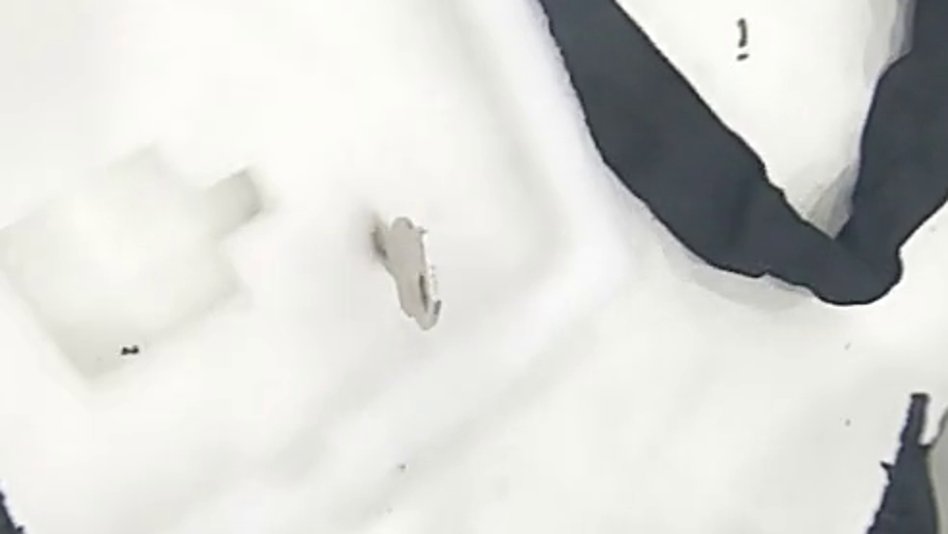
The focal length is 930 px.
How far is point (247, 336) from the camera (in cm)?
24.1
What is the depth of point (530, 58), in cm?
25.3
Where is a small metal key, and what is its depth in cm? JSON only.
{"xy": [411, 267], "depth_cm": 24.5}
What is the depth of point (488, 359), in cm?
26.9
